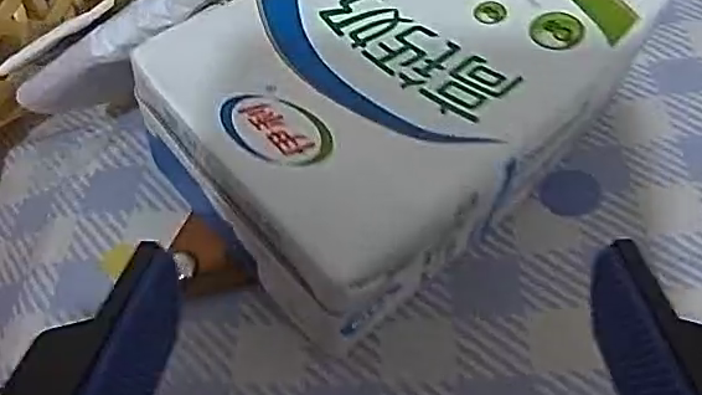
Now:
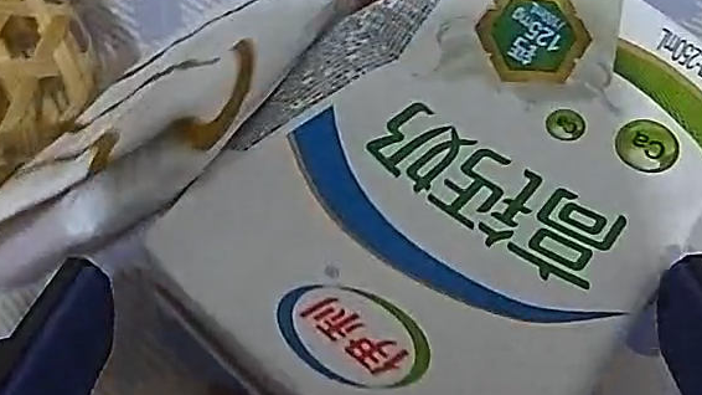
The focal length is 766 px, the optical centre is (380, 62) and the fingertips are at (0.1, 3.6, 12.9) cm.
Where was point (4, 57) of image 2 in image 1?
out of view
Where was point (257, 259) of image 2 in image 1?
[211, 70]
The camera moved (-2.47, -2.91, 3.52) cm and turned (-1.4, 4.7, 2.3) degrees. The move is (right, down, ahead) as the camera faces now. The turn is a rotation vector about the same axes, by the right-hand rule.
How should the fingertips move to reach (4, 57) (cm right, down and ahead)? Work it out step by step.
In image 1: out of view, so can't triangulate
Depth by eye ≈ 16.5 cm
Right of the camera ≈ -8.9 cm
Down from the camera ≈ -0.1 cm
Offset = (right, down, depth) − fingertips = (-8.9, -0.1, 16.5) − (0.1, 3.6, 12.9) = (-9.0, -3.7, 3.6) cm
Would closing now pinch that exact spot? no
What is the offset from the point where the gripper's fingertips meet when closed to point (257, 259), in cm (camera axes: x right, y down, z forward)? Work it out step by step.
In image 1: (211, 70)
Lens distortion: small
Corrected for the turn = (211, 70) rotated by (1.4, -4.7, -2.3) degrees = (144, 59)
Parallax in y = 59 − 259 = -200 px
Pixels from centre = 59 − 62 = -3 px
Depth = (focal length × move down − pixels from centre × move ahead) / parallax = (766 × (-2.91) − (-3) × 3.52) / (-200) = (-2229.06 − (-10.56)) / (-200) = -2218.5 / (-200) = 11.1 cm
Right of the camera = (x − centre x) × depth / focal length = (257 − 380) × 11.1 / 766 = -1.8 cm
Down from the camera = (y − centre y) × depth / focal length = (259 − 62) × 11.1 / 766 = 2.9 cm
Offset = (right, down, depth) − fingertips = (-1.8, 2.9, 11.1) − (0.1, 3.6, 12.9) = (-1.9, -0.7, -1.8) cm
Would closing now pinch that exact spot? maybe
